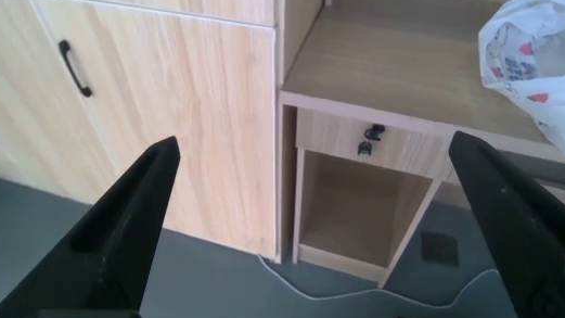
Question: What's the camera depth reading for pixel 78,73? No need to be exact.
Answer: The depth is 675 millimetres.

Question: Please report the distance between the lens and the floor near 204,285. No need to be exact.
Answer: The depth is 1017 millimetres.

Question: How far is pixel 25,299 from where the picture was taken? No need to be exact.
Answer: The camera is 70 millimetres from pixel 25,299.

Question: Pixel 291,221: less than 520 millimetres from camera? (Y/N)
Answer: N.

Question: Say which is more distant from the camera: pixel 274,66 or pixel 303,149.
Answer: It would be pixel 303,149.

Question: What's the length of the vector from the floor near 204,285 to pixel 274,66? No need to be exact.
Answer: That's roughly 721 millimetres.

